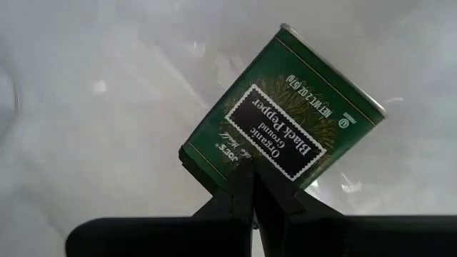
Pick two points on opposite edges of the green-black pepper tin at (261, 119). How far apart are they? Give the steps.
Physical span ≈ 5.5 cm
Opposite edges: (228, 90), (322, 172)
Span in pixels = √((322 - 228)² + (172 - 90)²) = 125 px
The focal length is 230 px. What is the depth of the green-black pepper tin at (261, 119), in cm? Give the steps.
Depth = focal length · physical span / span in pixels = 230 · 5.5 / 125 = 10.1 cm
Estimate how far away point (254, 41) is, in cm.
12.2
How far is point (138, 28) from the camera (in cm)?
13.7
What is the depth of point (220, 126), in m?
0.107
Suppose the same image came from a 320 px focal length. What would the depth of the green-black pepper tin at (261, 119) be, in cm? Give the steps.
Depth = focal length · physical span / span in pixels = 320 · 5.5 / 125 = 14.1 cm
